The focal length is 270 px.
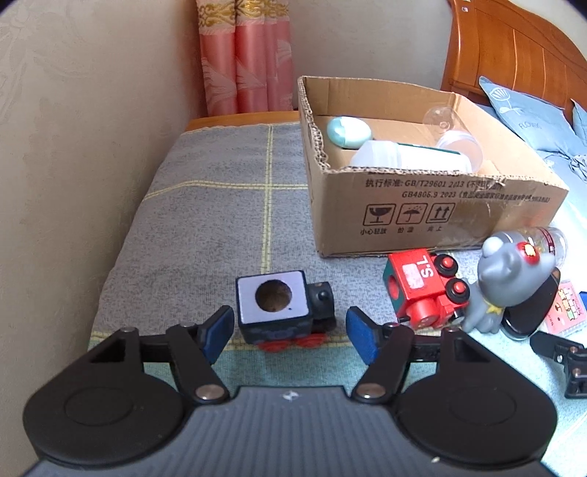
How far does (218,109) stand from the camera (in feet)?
1.576

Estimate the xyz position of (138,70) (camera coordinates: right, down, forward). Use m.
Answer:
(-0.191, -0.220, 0.250)

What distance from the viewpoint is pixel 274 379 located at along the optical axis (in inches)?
5.81

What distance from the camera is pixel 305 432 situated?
0.047 meters

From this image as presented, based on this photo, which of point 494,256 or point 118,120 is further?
point 118,120

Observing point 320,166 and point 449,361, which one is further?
point 320,166

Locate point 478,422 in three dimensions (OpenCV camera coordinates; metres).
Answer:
(0.042, 0.039, 0.041)

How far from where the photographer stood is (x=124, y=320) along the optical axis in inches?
6.46

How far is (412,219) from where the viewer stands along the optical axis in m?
0.175

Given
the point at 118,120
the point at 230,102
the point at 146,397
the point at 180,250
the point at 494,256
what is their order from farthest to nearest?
the point at 230,102 > the point at 118,120 > the point at 180,250 > the point at 494,256 > the point at 146,397

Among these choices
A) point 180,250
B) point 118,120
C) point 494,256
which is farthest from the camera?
point 118,120

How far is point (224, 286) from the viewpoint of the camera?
188mm

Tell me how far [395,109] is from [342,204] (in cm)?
28.2

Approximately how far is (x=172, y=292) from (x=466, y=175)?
217 mm

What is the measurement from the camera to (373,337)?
0.331 feet

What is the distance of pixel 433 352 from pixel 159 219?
0.757ft

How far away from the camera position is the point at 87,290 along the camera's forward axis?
188mm

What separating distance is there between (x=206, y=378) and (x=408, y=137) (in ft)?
1.189

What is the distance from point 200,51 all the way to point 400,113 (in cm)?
42.4

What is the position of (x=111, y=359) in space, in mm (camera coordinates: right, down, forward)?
(-62, 39, 74)

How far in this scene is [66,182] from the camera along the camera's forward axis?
6.32 inches

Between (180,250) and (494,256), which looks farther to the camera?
(180,250)

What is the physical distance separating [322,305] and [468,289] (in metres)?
0.105
